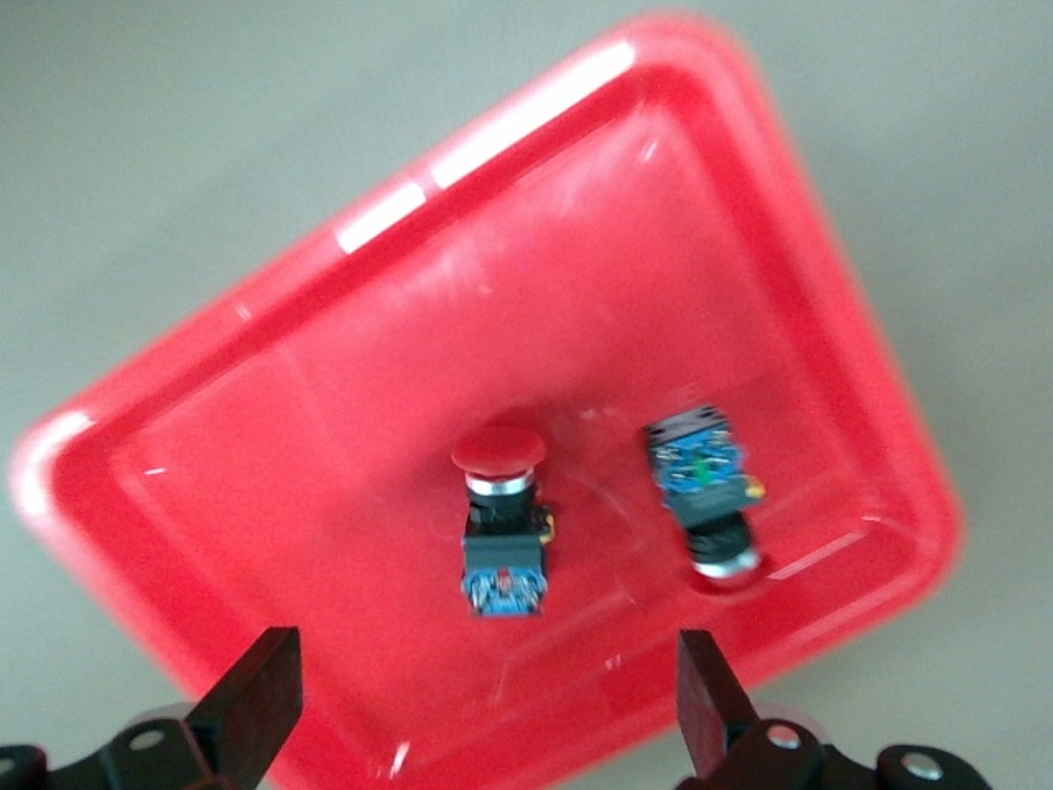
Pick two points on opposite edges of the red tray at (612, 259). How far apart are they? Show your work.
Physical span ≈ 26.2 cm
Opposite edges: (337, 216), (672, 718)
Span in the image = √((672 − 337)² + (718 − 216)²) = 604 px
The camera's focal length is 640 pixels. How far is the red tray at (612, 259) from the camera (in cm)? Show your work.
Distance from the camera = focal length × physical span / span in the image = 640 × 26.2 / 604 = 27.8 cm
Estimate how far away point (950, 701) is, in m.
0.325
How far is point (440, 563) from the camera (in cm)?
30.3
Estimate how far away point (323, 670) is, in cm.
31.8
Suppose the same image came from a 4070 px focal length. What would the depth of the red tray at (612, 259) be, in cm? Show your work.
Distance from the camera = focal length × physical span / span in the image = 4070 × 26.2 / 604 = 176.5 cm
